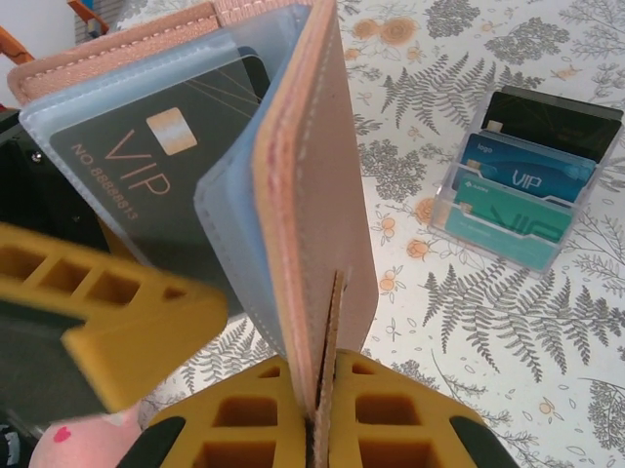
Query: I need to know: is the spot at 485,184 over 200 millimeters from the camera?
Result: Yes
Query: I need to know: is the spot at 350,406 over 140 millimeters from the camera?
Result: No
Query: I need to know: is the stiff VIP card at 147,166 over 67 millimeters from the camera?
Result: Yes
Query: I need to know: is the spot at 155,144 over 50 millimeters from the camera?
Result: Yes
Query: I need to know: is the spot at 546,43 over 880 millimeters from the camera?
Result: No
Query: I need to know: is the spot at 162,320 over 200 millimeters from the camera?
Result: No
